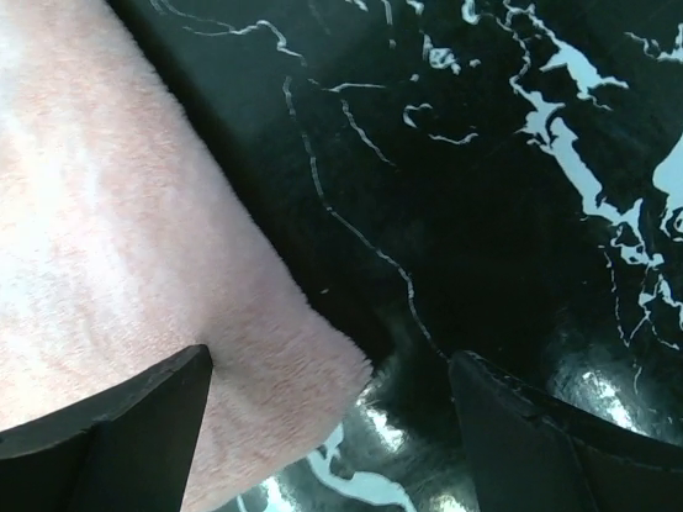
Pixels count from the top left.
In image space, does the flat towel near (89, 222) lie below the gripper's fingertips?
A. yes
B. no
B
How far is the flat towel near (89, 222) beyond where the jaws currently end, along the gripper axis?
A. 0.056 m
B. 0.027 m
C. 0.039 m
C
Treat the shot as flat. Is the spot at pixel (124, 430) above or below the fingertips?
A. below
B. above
A
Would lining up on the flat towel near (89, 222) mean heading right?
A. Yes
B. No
B
